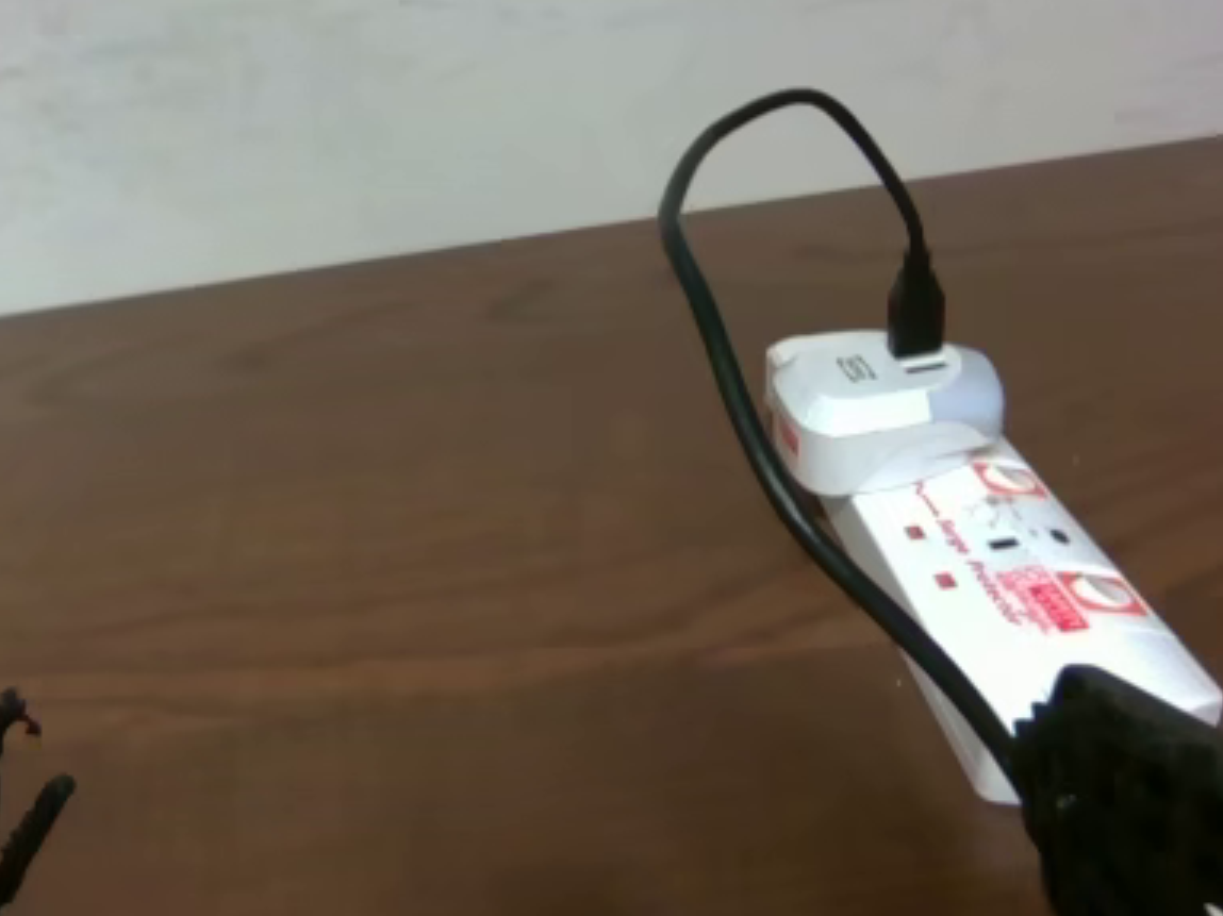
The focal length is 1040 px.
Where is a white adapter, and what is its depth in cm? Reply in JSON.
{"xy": [879, 419], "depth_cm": 32.5}
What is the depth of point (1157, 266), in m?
0.486
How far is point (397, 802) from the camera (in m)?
0.285
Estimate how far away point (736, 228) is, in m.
0.568
